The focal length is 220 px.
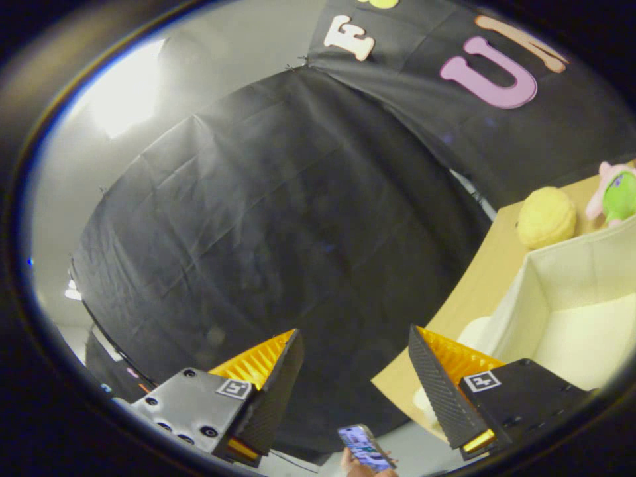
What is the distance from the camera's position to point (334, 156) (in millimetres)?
745

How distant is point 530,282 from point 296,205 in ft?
2.137

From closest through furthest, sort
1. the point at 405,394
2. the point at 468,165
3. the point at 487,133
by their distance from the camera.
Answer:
the point at 405,394 < the point at 487,133 < the point at 468,165

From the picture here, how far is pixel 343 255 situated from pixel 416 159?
554 mm

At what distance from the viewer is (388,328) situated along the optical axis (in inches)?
24.69

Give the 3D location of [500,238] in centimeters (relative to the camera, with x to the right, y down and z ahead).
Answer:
(57.8, -0.8, 51.8)

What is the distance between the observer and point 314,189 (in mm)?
711

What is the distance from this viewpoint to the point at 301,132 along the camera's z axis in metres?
0.757

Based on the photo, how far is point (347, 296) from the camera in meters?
0.645

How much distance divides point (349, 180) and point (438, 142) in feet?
1.549

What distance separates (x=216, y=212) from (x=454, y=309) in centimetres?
78.9

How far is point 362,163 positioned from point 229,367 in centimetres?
79.0

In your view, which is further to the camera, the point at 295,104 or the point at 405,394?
the point at 295,104

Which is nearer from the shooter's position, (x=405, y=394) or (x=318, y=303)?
(x=405, y=394)

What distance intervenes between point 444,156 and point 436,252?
1.652 feet

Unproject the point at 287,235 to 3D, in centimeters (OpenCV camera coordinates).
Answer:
(-9.5, -1.1, 67.4)

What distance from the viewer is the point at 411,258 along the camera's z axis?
27.05 inches

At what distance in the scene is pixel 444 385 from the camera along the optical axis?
0.057 m

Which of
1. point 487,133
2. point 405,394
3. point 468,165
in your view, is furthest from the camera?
point 468,165

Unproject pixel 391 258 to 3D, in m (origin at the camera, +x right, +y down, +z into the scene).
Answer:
(0.241, 0.076, 0.682)

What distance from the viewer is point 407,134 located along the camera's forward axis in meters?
0.805

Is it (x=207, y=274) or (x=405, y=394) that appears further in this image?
(x=207, y=274)

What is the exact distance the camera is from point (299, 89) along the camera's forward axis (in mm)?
815
